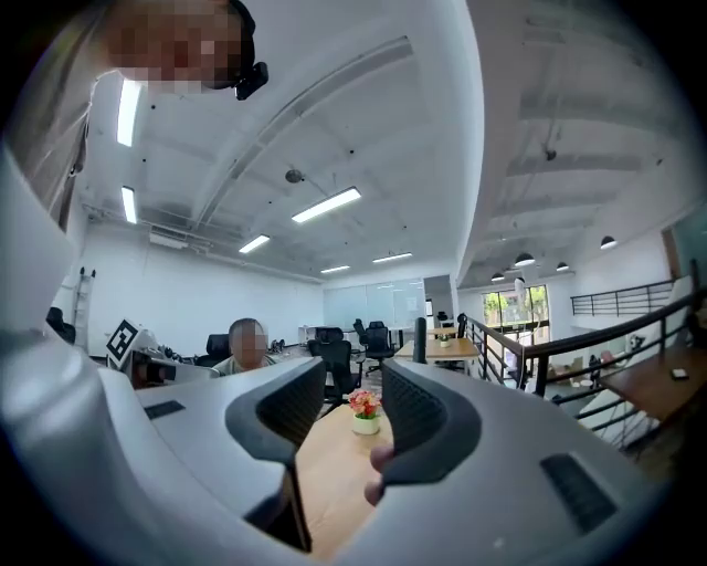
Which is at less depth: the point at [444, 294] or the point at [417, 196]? Should be the point at [417, 196].
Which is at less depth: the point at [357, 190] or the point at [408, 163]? Should be the point at [357, 190].
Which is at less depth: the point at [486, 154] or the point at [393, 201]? Should be the point at [486, 154].
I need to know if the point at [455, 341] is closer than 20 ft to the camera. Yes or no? yes
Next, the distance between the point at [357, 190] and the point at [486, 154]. About 5.1 ft.
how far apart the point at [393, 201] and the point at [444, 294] Roughly 11.3 ft in a straight line.
